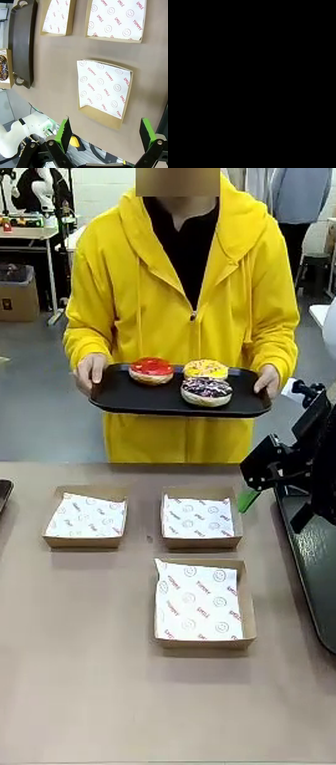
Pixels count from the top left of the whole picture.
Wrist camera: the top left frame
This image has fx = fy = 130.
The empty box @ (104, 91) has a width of 12.8 cm.
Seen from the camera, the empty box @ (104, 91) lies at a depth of 32.0 cm.
